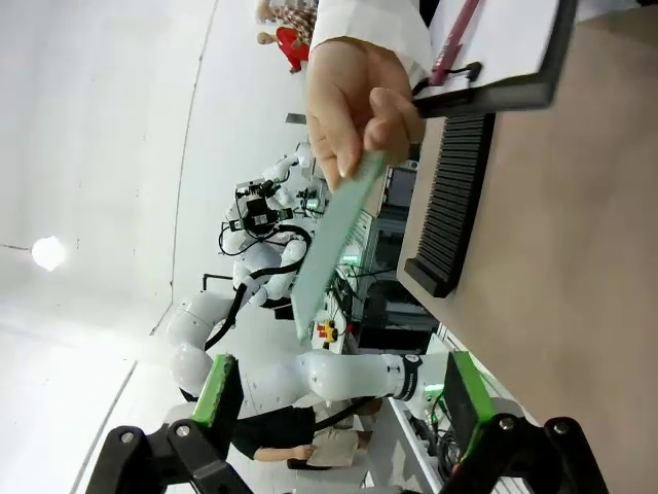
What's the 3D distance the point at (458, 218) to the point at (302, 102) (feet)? 14.6 feet
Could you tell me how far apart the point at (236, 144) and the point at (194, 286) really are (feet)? 7.1 feet
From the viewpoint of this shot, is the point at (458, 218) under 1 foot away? no
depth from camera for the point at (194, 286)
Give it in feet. 17.3 feet
